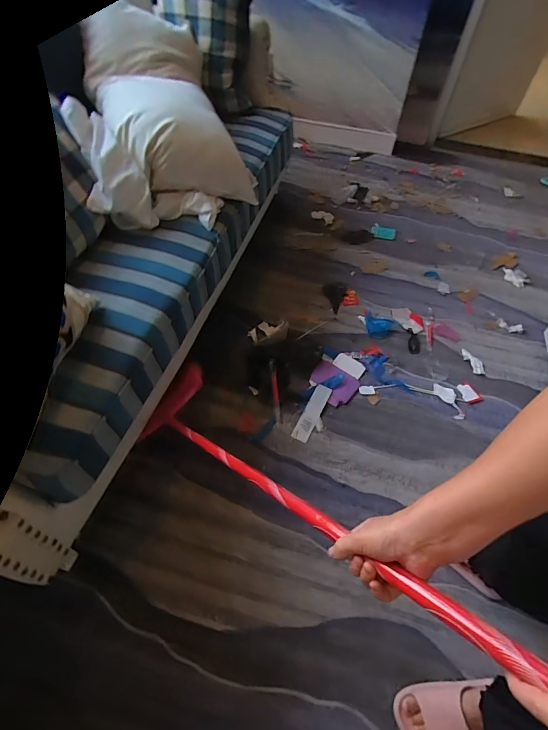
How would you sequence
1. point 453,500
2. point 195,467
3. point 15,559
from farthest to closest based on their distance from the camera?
point 195,467, point 15,559, point 453,500

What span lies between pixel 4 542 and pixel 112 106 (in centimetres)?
121.8

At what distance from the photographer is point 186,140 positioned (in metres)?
0.988

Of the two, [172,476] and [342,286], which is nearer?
[172,476]

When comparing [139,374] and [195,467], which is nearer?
[139,374]

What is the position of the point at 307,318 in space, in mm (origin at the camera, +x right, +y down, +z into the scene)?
(120, -167, 1390)

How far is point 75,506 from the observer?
2.570 feet

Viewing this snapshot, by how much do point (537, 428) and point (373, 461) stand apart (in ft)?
2.609

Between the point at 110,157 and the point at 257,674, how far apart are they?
123.1cm

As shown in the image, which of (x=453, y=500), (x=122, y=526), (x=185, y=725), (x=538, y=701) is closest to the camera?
(x=538, y=701)

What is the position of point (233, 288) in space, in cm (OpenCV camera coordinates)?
(-15.1, -28.2, 141.8)

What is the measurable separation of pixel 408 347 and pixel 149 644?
3.596 ft

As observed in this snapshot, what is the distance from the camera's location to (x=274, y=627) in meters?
0.846

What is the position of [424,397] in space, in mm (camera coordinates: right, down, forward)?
(467, 101, 1194)

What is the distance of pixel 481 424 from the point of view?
1151 mm

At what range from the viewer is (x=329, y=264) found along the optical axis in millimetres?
1579

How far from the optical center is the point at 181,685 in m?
0.784

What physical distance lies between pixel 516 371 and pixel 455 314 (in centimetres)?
28.9

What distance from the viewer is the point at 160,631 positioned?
84.1cm

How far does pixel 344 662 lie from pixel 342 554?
1.834 feet

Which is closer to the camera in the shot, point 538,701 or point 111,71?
point 538,701

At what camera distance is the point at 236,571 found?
90.9cm

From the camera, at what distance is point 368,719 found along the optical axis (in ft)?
2.474
